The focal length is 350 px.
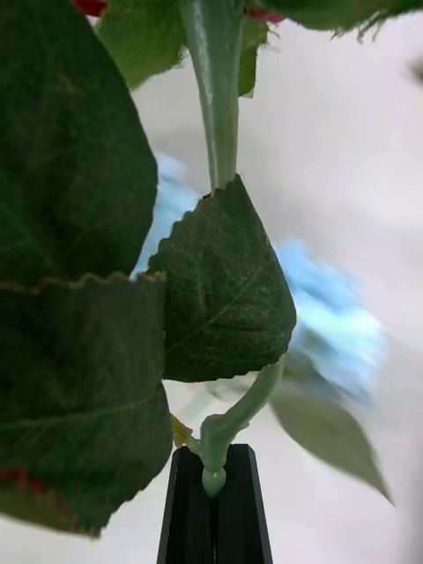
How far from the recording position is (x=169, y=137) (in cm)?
32.9

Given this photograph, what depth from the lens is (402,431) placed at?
9.64 inches

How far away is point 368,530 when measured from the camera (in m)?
0.247

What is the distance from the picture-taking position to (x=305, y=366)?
0.269 meters

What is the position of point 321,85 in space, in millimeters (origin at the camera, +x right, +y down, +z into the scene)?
(95, -165, 285)

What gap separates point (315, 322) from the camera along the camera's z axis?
0.271m

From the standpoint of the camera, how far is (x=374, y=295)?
0.258m

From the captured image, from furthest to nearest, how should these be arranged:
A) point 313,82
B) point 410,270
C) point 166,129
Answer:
point 166,129 → point 313,82 → point 410,270

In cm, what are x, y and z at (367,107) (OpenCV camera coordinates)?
(12.7, -14.0, 27.2)

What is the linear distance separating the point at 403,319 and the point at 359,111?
0.545ft

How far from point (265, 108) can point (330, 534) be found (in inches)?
13.55

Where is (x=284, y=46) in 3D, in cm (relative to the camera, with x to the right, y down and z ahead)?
(6.7, -20.7, 29.9)

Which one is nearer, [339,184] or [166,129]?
[339,184]

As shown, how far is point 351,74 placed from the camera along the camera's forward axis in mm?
278

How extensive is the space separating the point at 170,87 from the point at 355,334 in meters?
0.282

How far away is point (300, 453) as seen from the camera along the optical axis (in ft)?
0.873

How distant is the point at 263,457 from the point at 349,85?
0.309 meters

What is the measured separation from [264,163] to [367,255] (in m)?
0.114

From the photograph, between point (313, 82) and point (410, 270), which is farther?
point (313, 82)

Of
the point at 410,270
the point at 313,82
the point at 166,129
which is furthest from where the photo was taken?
the point at 166,129

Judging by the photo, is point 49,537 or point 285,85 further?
point 49,537

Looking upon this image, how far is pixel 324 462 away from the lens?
260 mm

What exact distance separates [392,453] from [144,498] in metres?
0.211
